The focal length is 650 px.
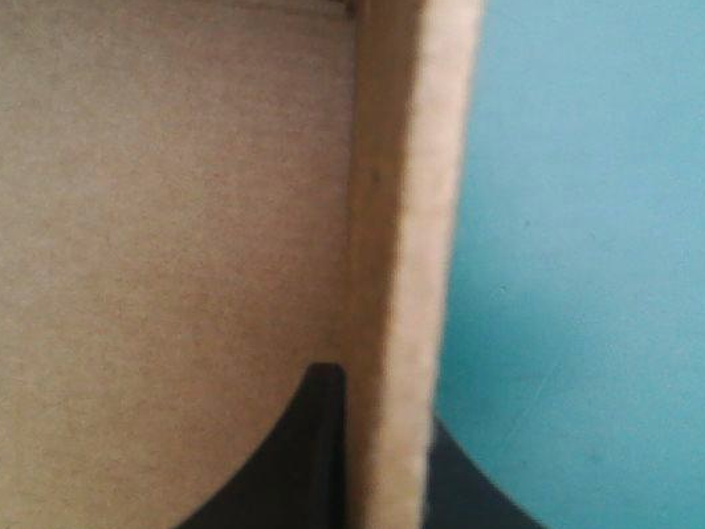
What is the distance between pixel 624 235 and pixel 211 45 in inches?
4.50

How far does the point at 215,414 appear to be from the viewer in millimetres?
163

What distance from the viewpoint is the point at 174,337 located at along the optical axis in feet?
0.531

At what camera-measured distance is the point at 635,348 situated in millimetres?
173

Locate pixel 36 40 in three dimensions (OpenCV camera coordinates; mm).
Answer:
(-74, -52, 152)

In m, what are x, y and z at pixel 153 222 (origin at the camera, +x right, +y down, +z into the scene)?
(-0.048, -0.010, 0.158)

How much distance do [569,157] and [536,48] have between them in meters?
0.030

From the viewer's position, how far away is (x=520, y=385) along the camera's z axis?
177mm

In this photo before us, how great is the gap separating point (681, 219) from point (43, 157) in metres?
0.160

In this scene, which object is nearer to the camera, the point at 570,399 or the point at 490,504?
the point at 490,504

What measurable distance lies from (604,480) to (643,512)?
13 mm

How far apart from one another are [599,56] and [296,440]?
13.2cm

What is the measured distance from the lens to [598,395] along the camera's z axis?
0.574 feet

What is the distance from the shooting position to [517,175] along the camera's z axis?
174 millimetres

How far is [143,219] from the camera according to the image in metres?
0.158

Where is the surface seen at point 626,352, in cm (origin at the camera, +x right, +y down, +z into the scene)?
(7.2, 2.3, 17.4)

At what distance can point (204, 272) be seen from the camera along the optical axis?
0.524 ft

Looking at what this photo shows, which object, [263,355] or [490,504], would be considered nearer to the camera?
[490,504]

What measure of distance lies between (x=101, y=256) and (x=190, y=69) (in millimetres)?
50

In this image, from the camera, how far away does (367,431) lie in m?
0.064
